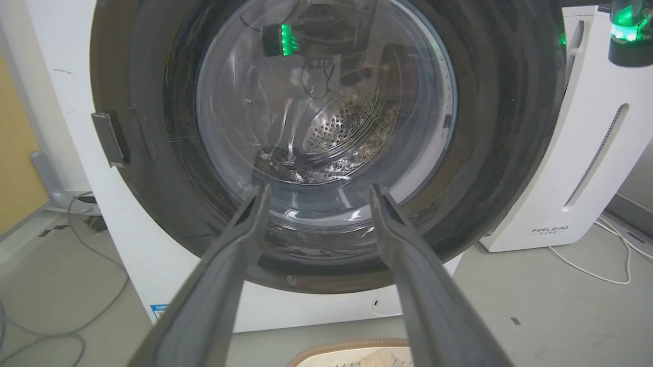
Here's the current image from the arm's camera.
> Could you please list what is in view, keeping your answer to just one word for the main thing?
Washer
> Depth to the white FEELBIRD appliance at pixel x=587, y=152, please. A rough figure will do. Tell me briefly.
24 inches from the camera.
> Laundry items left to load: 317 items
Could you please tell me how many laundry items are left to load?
317 items
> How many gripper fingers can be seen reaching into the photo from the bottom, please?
There are two gripper fingers.
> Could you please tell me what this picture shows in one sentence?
A two-fingered gripper is in front of a white front-loading machine with a round, dark-rimmed glass door, with another white appliance standing to its right.
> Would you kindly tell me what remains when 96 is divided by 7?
A remainder of 5
